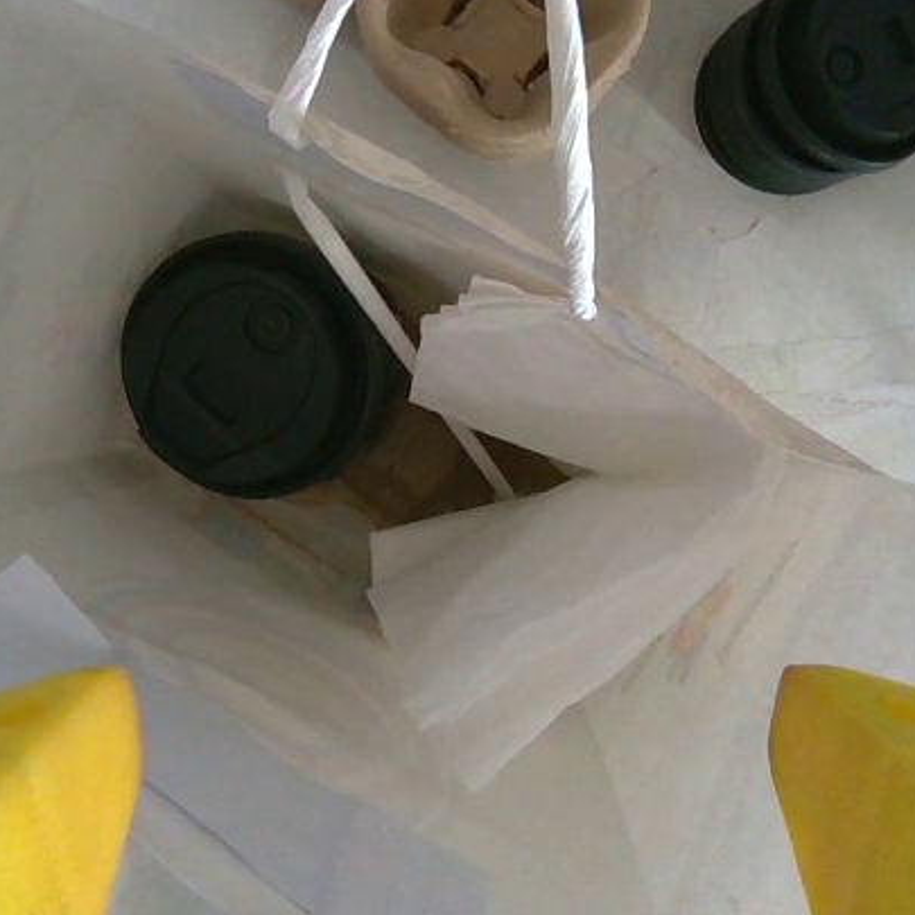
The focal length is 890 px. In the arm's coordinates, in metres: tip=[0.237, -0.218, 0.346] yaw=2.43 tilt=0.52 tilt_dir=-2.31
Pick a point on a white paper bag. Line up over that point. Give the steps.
White paper bag: pixel (30, 150)
Spot straight below the gripper: (439, 519)
Gap right in the image ≈ -0.098 m
Gap up in the image ≈ 0.099 m
Image right, in the arm's axes = (cos(yaw), sin(yaw)) = (cos(2.43), sin(2.43)) = (-0.757, 0.653)
Image up, in the arm's axes = (-sin(yaw), cos(yaw)) = (-0.653, -0.757)
Move = gap right × image right + gap up × image up = -0.098 × (-0.757, 0.653) + 0.099 × (-0.653, -0.757) = (0.010, -0.139) m
Goal = tip + move = (0.237, -0.218) + (0.010, -0.139) = (0.247, -0.357) m
Distance to move = √(0.010² + (-0.139)²) = 0.139 m
Lined up already (within 0.02 m)? 0.139 ≥ 0.02, so no
